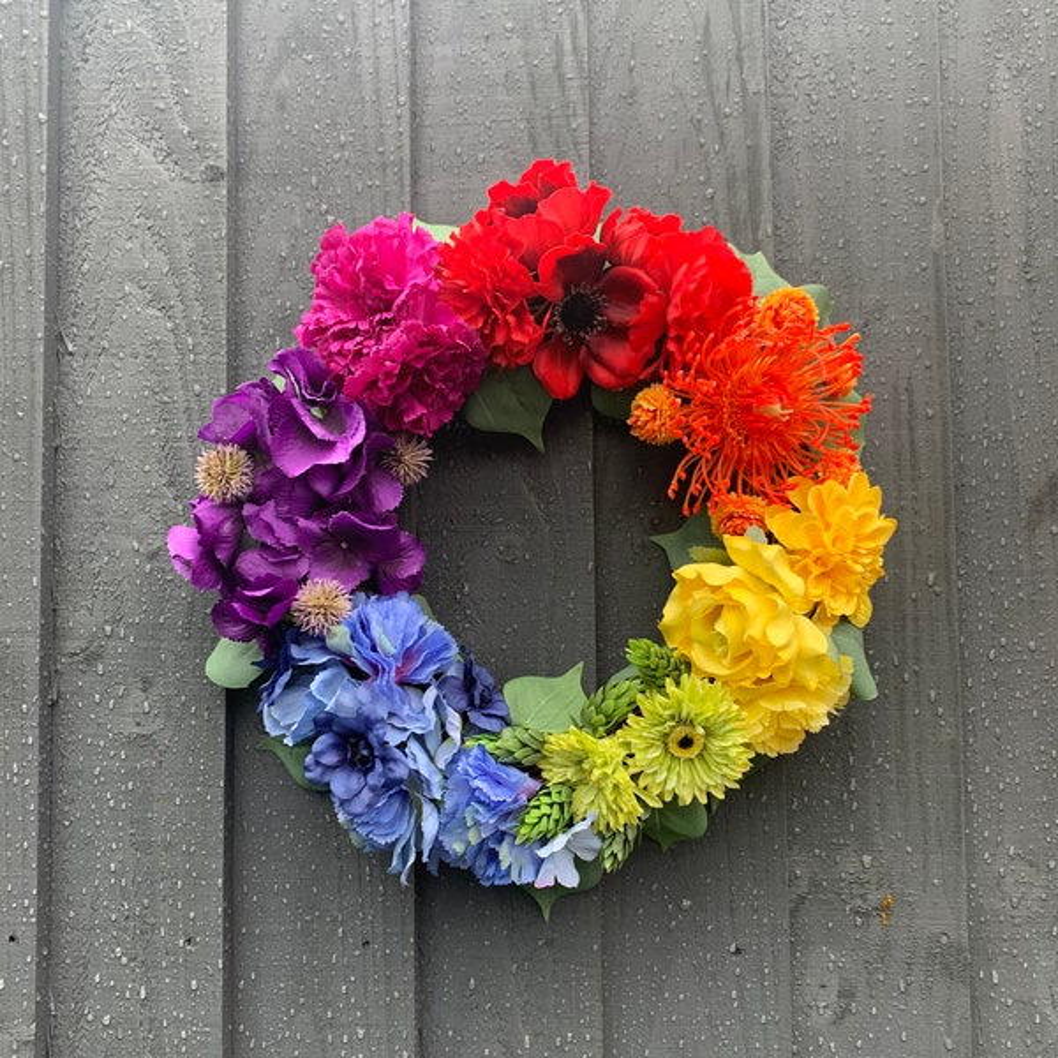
3D distance between the rainbow wreath at pixel column 506, row 372 and the orange pincushion protea at pixel column 764, row 404 ... 15.1 centimeters
the rainbow wreath at pixel column 506, row 372 depth value ... 77.0 centimeters
distance the spot at pixel column 251, row 841 to the purple hydrangea at pixel column 297, row 503 ... 21.5 centimeters
the orange pincushion protea depth from viewpoint ... 71.2 centimeters
true distance the spot at pixel column 205, row 907 to the spot at pixel column 755, row 484 ... 40.9 centimeters
the purple hydrangea at pixel column 297, row 503 range from camera ... 74.6 centimeters
sensor-to-spot at pixel column 251, row 841 distance ... 80.8 centimeters
